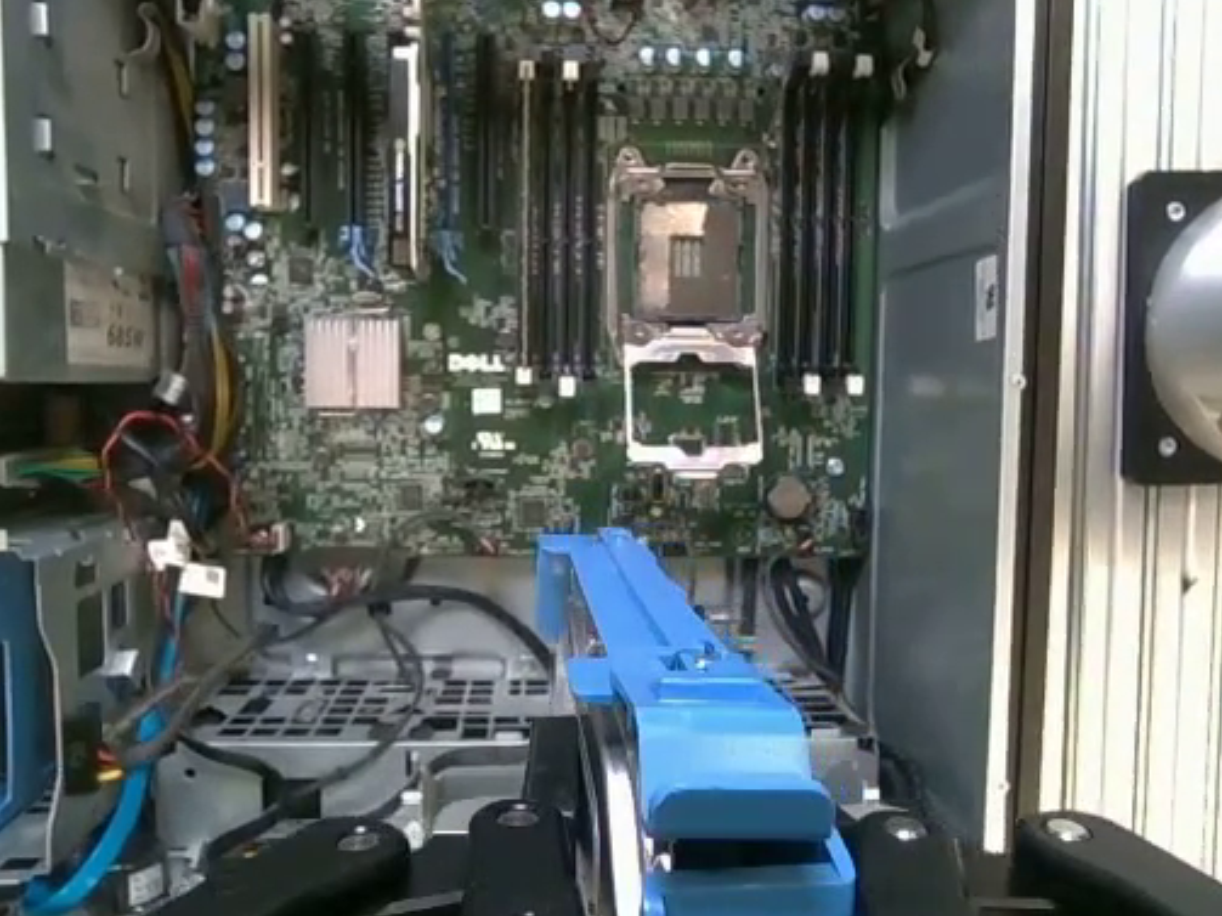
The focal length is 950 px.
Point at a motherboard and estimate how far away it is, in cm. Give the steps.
Position in the image: (538, 193)
Opposite edges: (224, 236), (873, 236)
Size in pixels = 873 − 224 = 649 px
Actual size ≈ 30.5 cm
Depth = focal length × actual size / size in pixels = 950 × 30.5 / 649 = 44.6 cm
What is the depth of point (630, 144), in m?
0.45
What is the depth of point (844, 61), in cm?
44.2
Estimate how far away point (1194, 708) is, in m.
0.51
